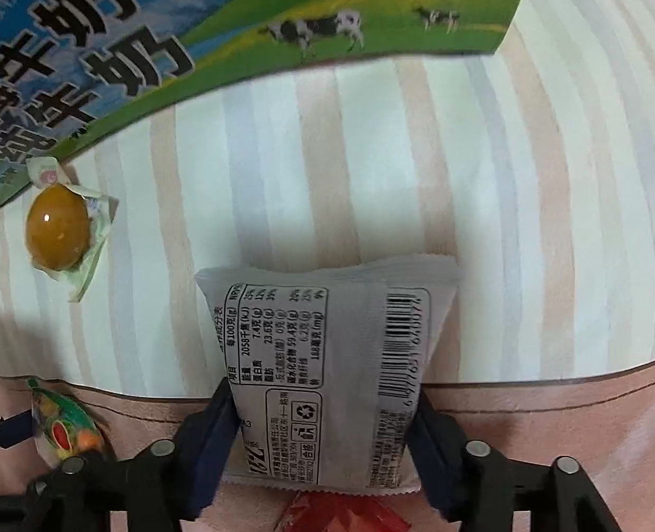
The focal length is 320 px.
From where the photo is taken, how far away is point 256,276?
100 millimetres

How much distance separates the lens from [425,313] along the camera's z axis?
8.8cm

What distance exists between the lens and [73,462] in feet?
0.186

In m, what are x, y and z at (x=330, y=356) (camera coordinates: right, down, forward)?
(0.001, 0.026, 0.092)

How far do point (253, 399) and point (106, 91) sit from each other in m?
0.121

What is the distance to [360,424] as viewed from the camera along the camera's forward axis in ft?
0.312

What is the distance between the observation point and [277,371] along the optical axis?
0.307 ft

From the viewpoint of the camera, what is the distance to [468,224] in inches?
3.86

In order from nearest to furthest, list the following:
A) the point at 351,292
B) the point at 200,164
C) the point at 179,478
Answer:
the point at 179,478 < the point at 351,292 < the point at 200,164

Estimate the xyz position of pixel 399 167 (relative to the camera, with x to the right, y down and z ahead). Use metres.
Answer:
(0.023, -0.032, 0.100)

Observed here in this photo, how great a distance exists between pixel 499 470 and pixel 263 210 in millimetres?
106

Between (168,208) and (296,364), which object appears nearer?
(296,364)

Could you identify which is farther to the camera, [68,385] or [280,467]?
[68,385]

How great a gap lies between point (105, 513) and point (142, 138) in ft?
0.443

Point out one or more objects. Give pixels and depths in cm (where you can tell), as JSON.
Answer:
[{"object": "milk carton box", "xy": [85, 48]}, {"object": "grey snack packet", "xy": [321, 364], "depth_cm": 9.2}]

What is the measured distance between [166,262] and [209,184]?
0.035 m

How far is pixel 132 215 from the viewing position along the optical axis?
0.116 m

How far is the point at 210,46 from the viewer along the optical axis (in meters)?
0.079
